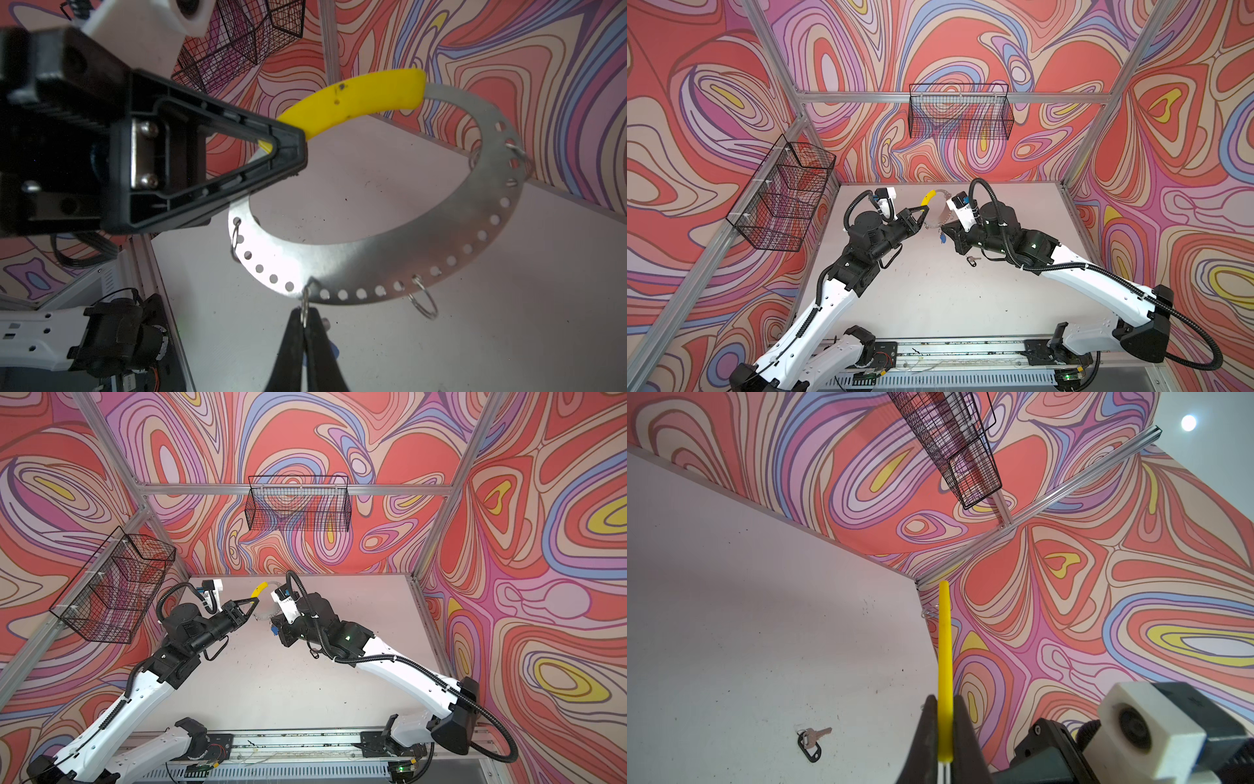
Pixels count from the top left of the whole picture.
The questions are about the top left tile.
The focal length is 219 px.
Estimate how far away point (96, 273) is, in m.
0.55
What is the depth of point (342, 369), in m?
0.34
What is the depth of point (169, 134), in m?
0.10
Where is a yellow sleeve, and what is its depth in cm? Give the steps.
Pixel: (353, 102)
Edge pixels: (346, 80), (357, 117)
Size in pixels = sqrt((357 - 346)**2 + (117 - 80)**2) = 39 px
True size ~ 1.7 cm
Distance from the camera = focal length * true size / size in pixels = 219 * 1.7 / 39 = 9.5 cm
